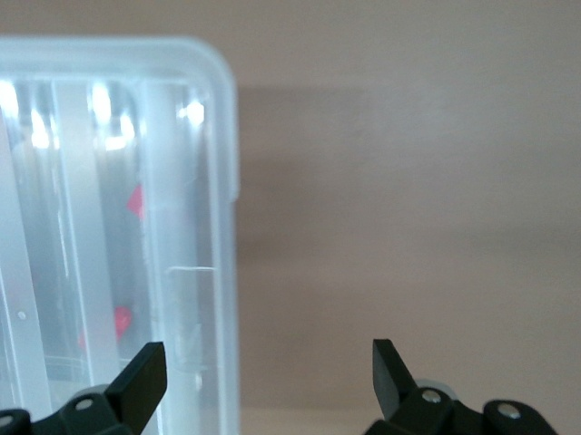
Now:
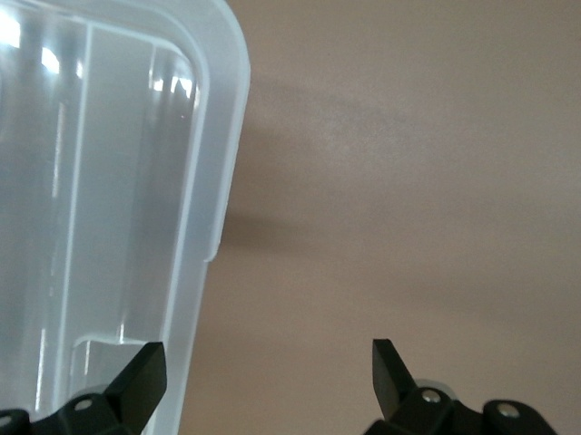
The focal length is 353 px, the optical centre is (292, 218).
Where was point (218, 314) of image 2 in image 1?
[372, 276]
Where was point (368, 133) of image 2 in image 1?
[466, 103]
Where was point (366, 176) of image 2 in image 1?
[471, 137]
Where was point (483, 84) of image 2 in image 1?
[556, 38]
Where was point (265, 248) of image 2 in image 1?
[401, 214]
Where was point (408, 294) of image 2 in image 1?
[527, 228]
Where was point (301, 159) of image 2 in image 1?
[417, 137]
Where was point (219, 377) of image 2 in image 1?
[381, 329]
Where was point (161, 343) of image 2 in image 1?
on the gripper
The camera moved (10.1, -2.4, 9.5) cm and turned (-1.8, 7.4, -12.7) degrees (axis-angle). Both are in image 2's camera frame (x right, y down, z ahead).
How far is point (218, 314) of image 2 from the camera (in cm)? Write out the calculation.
Match in image 1: (372, 276)
Lens distortion: small
Without the rotation = (372, 276) rotated by (1.8, -7.4, 12.7) degrees = (312, 275)
Shift in x = 312 - 218 = 94 px
Pixels from centre = 312 - 292 = 20 px
Depth = (focal length * move right - pixels from centre * move ahead) / shift = (353 * 10.1 - 20 * 9.5) / 94 = (3565.3 - 190) / 94 = 3375.3 / 94 = 35.9 cm
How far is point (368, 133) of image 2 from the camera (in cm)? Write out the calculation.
Match in image 1: (466, 103)
Lens distortion: small
Without the rotation = (466, 103) rotated by (1.8, -7.4, 12.7) degrees = (435, 132)
Shift in x = 435 - 368 = 67 px
Pixels from centre = 435 - 292 = 143 px
Depth = (focal length * move right - pixels from centre * move ahead) / shift = (353 * 10.1 - 143 * 9.5) / 67 = (3565.3 - 1358.5) / 67 = 2206.8 / 67 = 32.9 cm
